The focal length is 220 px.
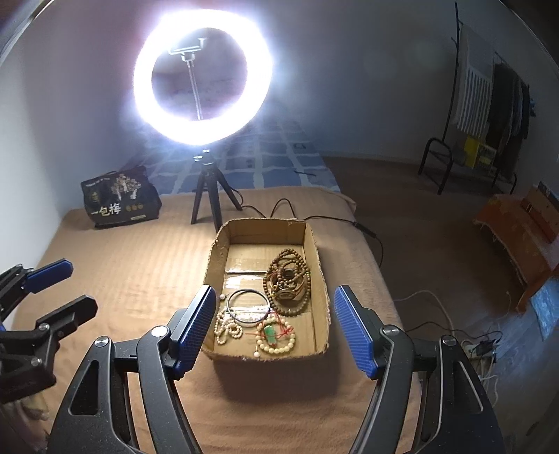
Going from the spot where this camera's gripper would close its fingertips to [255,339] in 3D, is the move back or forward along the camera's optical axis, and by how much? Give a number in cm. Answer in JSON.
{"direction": "forward", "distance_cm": 16.3}

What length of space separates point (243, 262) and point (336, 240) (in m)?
0.210

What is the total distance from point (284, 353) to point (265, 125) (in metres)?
1.293

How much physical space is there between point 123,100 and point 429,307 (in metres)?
1.743

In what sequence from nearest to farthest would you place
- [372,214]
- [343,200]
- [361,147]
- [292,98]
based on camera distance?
[343,200] → [372,214] → [292,98] → [361,147]

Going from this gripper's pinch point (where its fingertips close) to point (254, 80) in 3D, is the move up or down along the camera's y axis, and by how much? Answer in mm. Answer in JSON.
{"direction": "up", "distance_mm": 276}

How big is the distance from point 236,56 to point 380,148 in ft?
5.612

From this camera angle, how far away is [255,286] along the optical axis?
1.212 ft

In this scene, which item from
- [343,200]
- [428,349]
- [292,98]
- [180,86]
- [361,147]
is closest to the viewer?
[428,349]

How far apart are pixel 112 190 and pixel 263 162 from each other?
558mm

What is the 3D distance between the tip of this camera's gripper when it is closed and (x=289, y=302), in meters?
0.232

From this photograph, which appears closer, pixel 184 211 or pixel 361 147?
pixel 184 211

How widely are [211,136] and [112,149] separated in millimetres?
861

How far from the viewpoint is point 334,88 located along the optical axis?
1.289 metres

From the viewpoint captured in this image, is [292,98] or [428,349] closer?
[428,349]

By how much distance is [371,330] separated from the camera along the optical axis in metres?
0.074

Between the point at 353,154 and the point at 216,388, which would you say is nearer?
the point at 216,388

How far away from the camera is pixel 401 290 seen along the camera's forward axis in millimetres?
718

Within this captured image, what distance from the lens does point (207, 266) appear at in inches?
12.88

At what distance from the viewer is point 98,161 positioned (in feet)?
2.290

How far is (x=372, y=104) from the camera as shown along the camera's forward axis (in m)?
1.351

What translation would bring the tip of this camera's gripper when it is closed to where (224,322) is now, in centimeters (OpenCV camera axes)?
(-8.0, 10.2, 17.5)

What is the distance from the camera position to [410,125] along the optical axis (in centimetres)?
141.8

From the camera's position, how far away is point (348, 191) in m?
1.260

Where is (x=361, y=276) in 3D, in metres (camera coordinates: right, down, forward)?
(0.169, 0.086, 0.390)

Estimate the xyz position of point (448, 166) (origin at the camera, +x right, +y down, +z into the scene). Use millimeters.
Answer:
(1264, -479, 1142)

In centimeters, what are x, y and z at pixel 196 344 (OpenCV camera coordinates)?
(-3.4, 4.9, 8.0)
